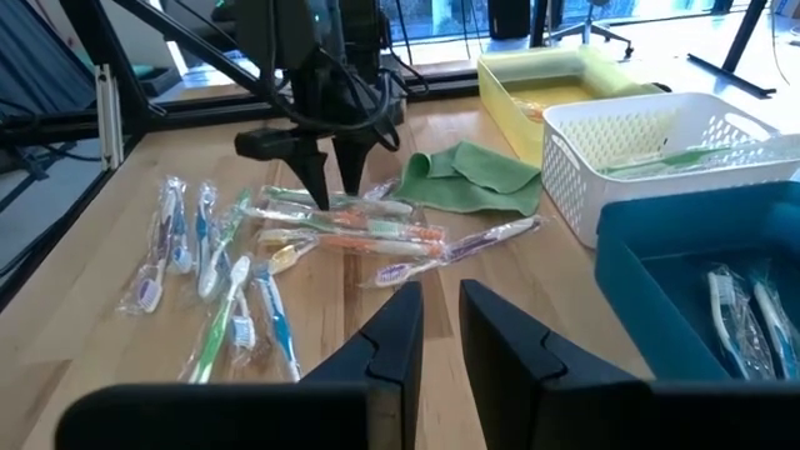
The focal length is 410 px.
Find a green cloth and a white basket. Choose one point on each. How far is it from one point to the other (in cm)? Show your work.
Green cloth: at (463, 180), depth: about 47.5 cm
White basket: at (601, 131), depth: about 44.9 cm
Offset across the image: about 16.0 cm
Depth offset = 47.5 - 44.9 = 2.6 cm
Total distance = sqrt(offset across the image^2 + depth offset^2) = sqrt(16.0^2 + 2.6^2) = 16.2 cm
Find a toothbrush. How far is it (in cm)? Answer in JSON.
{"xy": [201, 374], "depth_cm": 29.6}
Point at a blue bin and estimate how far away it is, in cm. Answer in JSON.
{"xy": [670, 235], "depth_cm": 35.5}
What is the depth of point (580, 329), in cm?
31.9
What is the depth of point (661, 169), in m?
0.380
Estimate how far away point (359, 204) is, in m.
0.458
